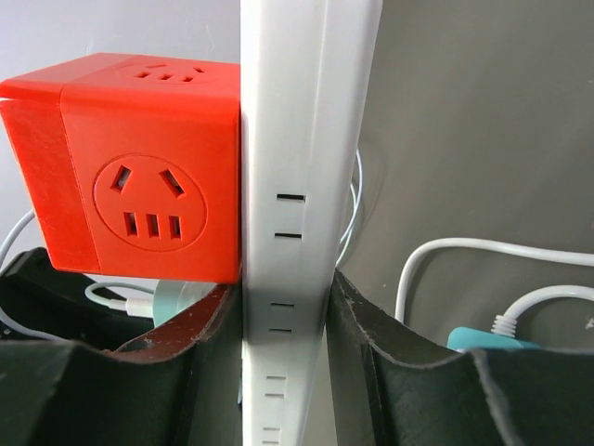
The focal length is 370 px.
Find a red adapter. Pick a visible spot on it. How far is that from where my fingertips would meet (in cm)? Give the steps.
Where the fingertips would meet: at (287, 275), depth ≈ 14.9 cm
Red adapter: at (124, 139), depth ≈ 9.4 cm
Forward = object depth - fingertip depth = 9.4 - 14.9 = -5.5 cm
Right of the fingertips ≈ -4.1 cm
Down from the fingertips ≈ -4.3 cm
Straight-line distance = sqrt(forward^2 + right^2 + down^2) = sqrt((-5.5)^2 + (-4.1)^2 + (-4.3)^2) = 8.1 cm
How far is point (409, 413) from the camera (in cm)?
5.3
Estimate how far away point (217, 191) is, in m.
0.104
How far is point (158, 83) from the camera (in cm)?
10.2
